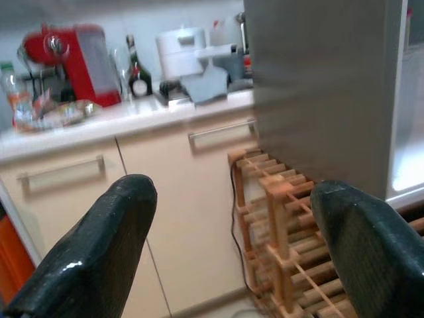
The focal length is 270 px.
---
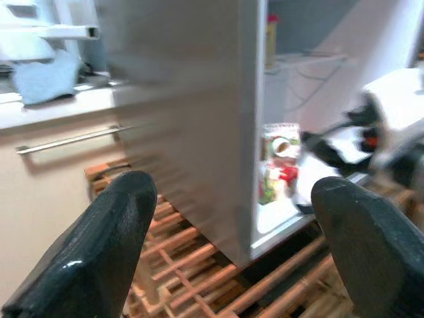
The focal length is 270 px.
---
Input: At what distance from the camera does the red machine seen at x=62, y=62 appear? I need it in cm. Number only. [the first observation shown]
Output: 89.5
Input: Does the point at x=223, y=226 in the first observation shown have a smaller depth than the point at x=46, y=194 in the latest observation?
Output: Nope
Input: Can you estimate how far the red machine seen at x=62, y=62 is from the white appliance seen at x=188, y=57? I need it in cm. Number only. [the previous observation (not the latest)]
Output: 42.7
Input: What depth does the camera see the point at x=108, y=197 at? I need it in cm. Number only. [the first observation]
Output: 7.6
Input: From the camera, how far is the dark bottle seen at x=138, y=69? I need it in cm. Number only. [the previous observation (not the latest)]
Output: 106.7
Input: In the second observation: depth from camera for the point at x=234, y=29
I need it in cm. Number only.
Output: 23.1
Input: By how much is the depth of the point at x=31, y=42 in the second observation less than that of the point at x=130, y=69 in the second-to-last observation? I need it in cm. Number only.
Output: 36.1
